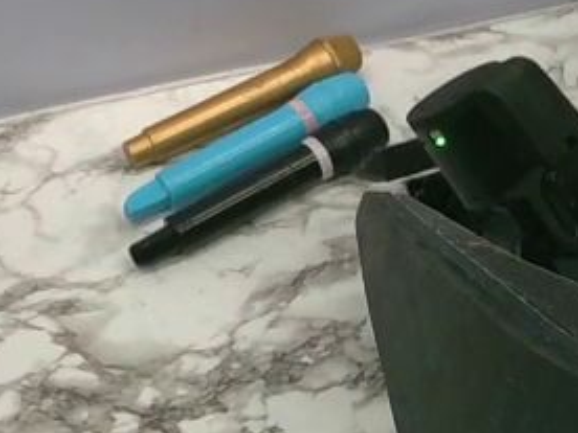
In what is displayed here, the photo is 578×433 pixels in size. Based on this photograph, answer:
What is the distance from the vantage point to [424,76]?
78.6 cm

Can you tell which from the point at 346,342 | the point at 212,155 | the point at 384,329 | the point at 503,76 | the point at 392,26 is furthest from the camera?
the point at 392,26

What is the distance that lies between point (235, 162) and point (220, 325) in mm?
136

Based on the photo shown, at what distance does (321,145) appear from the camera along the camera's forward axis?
2.213 feet

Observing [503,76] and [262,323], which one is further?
[262,323]

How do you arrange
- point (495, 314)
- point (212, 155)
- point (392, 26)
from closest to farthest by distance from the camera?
point (495, 314), point (212, 155), point (392, 26)

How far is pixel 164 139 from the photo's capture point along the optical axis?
686mm

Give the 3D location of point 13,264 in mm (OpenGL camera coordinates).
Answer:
(-216, -39, -630)

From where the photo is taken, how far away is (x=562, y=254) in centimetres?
42.3

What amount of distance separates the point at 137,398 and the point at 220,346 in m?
0.07

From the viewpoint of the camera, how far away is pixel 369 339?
0.60 metres

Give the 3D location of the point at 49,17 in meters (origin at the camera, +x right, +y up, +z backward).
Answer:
(-0.206, 0.171, -0.676)

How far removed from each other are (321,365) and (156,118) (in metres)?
0.28

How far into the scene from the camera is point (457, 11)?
2.720ft

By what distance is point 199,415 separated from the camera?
0.56 m

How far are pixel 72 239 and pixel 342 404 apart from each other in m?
0.24

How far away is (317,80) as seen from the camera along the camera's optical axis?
72.8 centimetres

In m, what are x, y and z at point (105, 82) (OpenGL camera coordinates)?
(-0.171, 0.125, -0.748)

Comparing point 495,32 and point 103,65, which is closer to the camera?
point 103,65

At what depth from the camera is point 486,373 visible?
0.10 metres

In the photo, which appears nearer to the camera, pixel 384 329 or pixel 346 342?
pixel 384 329

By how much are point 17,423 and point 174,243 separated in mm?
171
